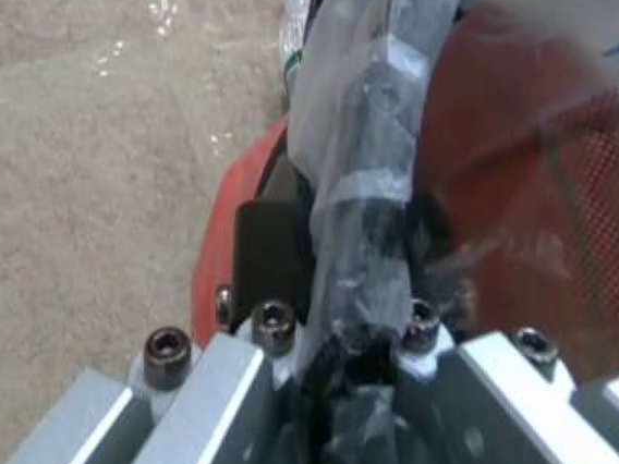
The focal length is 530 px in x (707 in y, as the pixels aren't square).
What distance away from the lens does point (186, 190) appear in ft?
1.612

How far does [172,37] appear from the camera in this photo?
1.719 feet

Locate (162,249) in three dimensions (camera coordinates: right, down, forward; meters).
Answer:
(-0.130, 0.011, 0.466)

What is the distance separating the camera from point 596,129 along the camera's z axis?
20.4 centimetres

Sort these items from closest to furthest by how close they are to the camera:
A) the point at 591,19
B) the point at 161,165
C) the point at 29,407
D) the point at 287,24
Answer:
1. the point at 591,19
2. the point at 29,407
3. the point at 161,165
4. the point at 287,24

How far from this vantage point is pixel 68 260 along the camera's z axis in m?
0.424

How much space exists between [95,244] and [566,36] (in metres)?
0.372

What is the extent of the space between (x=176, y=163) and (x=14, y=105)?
144mm

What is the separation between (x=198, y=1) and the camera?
1.804 feet

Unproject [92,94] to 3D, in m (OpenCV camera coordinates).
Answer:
(-0.199, -0.095, 0.468)

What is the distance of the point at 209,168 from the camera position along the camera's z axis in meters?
0.508

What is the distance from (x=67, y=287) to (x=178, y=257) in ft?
0.315

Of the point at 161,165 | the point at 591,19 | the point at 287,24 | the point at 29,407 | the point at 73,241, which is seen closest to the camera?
the point at 591,19

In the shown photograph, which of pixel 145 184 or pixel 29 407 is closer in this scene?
pixel 29 407

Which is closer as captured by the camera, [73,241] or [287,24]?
[73,241]

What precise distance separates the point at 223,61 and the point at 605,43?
41.9 cm

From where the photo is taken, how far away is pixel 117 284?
43.9cm

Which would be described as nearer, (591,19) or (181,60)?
(591,19)

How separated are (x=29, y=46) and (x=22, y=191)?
0.346ft

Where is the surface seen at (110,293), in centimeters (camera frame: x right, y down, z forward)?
(-16.6, 3.8, 43.5)

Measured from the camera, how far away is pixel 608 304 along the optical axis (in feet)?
0.692

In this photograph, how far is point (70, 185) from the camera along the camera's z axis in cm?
43.9

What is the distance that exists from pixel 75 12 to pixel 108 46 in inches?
1.51
